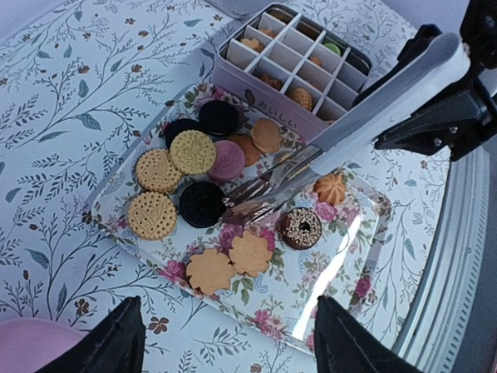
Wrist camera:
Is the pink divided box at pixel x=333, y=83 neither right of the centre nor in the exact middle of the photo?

no

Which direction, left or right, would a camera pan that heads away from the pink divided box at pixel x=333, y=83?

left

